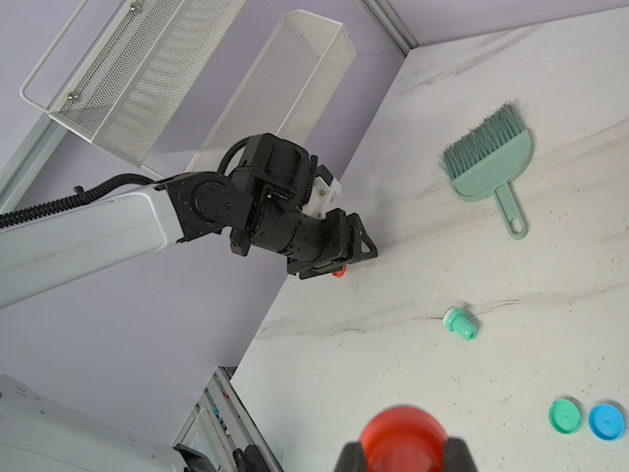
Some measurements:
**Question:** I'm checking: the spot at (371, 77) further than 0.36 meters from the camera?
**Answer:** yes

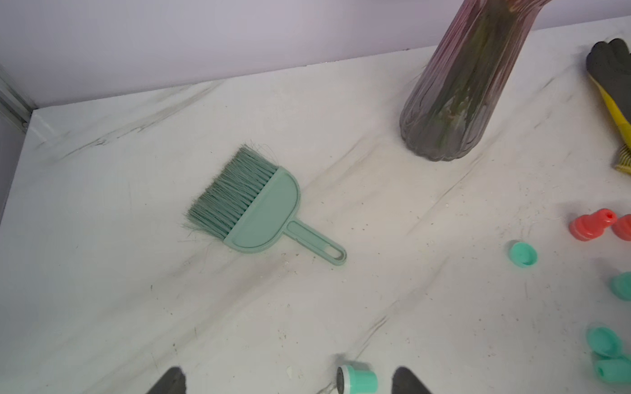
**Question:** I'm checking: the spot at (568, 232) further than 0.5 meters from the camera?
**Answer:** no

